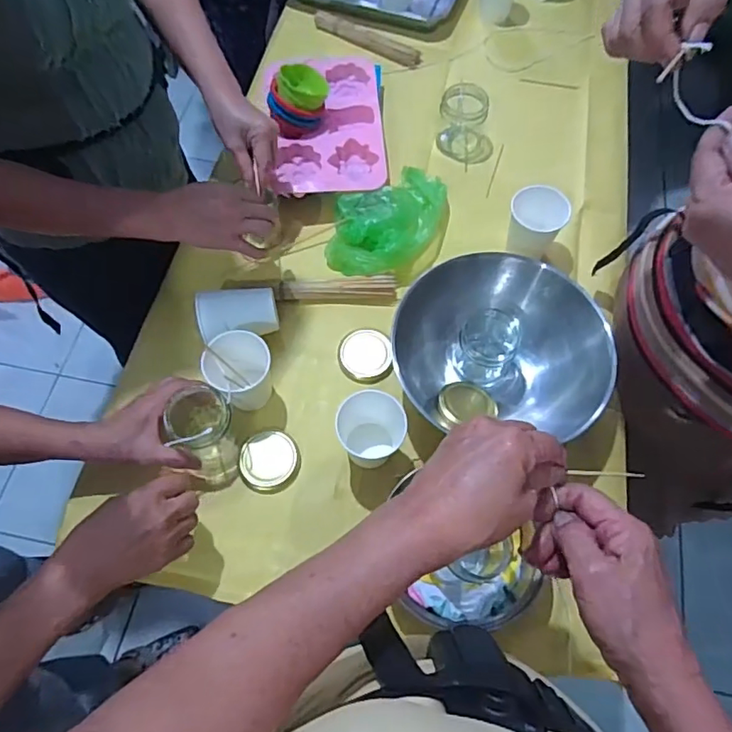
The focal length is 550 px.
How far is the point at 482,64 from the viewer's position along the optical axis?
0.885 metres

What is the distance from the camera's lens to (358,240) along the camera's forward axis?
0.714m

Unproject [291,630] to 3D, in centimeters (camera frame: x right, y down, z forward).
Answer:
(-4.2, 14.8, 30.8)

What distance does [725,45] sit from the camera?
1.432 meters

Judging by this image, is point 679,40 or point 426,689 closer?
point 426,689

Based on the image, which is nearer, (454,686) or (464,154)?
(454,686)

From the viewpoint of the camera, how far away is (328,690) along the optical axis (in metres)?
0.359

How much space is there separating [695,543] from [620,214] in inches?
33.39

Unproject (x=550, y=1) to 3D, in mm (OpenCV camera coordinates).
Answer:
(322, -637, 941)

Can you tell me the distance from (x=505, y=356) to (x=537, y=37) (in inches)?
23.83

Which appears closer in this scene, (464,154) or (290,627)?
(290,627)

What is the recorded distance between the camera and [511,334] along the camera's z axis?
25.43 inches

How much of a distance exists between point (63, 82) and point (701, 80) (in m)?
1.681

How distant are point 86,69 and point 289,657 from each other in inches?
22.71

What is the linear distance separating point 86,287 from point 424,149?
1.972 feet

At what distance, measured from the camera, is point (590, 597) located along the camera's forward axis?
1.088 ft

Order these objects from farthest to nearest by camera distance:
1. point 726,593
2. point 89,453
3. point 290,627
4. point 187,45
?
point 726,593 > point 187,45 > point 89,453 > point 290,627

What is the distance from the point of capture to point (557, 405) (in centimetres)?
65.4

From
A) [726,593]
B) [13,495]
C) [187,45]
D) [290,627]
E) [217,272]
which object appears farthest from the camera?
[13,495]

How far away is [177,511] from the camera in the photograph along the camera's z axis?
494mm

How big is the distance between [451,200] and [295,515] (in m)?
0.497

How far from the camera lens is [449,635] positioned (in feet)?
1.232

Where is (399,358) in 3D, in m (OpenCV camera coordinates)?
(0.037, -0.008, 0.599)
